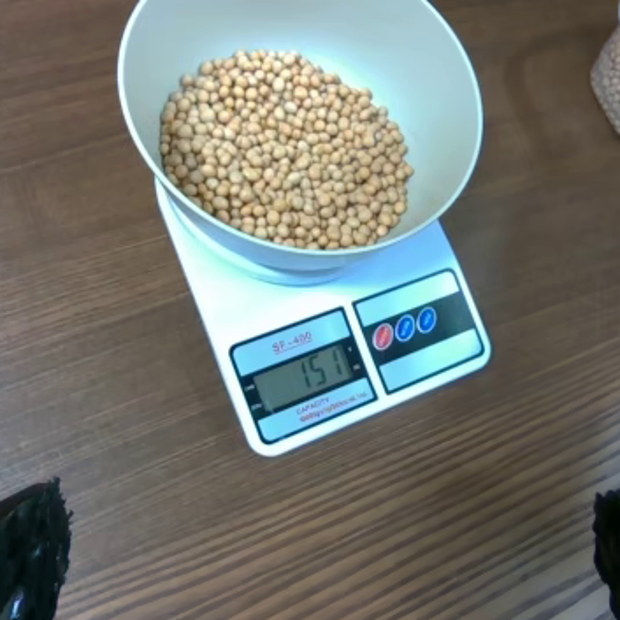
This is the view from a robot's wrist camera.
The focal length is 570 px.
Laterally, the beans at column 283, row 150 lies away from the gripper tips by 33 millimeters left.
The bowl at column 441, row 88 lies ahead of the gripper tips, along the gripper axis, by 253 millimeters.
From the lens, the scale at column 222, row 308 is about 303 millimeters away.
Measured against the claw, the bowl at column 441, row 88 lies right.
Centering the tool tip on the scale at column 222, row 308 calls for a sideways translation of 66 millimeters left.
